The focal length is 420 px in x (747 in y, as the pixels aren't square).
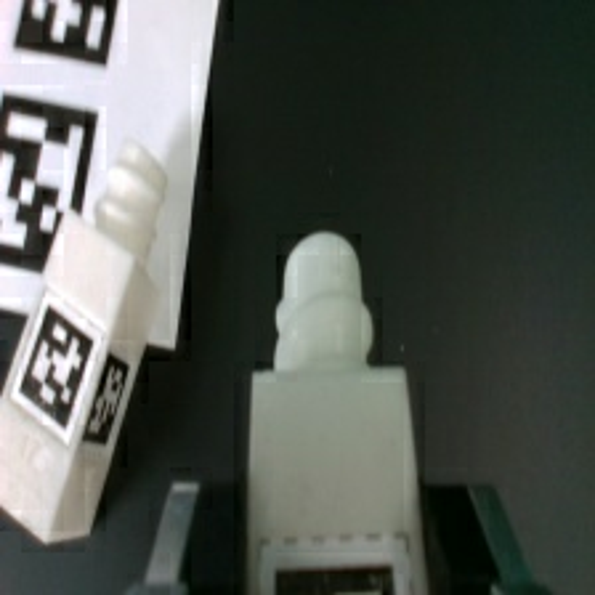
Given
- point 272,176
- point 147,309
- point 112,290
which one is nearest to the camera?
point 112,290

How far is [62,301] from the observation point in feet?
0.501

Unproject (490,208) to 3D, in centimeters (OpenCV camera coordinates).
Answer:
(8.7, -2.2, 19.5)

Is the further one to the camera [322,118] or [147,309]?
[322,118]

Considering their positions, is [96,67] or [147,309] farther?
[96,67]

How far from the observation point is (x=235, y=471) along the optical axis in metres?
0.175

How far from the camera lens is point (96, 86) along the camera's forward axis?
0.669ft

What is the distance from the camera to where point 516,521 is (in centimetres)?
17.2

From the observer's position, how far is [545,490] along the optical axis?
174 millimetres

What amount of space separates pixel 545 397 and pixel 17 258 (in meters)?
0.235

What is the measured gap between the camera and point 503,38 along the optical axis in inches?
8.28

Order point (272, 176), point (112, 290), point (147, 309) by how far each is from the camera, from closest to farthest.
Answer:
point (112, 290) < point (147, 309) < point (272, 176)

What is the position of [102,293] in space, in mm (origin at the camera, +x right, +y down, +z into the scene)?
(-73, 0, 154)

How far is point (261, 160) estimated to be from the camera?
198mm

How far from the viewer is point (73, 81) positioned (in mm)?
204

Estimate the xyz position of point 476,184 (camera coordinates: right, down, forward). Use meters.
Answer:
(0.082, -0.028, 0.197)

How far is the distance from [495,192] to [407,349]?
2.39 inches

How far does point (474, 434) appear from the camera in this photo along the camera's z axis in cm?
17.8

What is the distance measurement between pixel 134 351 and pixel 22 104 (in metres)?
0.097

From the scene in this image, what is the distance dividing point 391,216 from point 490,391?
0.197 feet

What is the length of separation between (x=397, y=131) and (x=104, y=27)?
0.147m

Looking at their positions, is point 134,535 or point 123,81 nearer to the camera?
point 134,535

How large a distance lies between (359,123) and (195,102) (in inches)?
3.14
